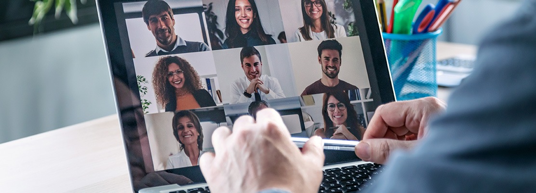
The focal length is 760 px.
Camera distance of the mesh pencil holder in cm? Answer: 113.2
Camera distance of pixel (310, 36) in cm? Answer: 98.2
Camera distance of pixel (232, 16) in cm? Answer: 95.6
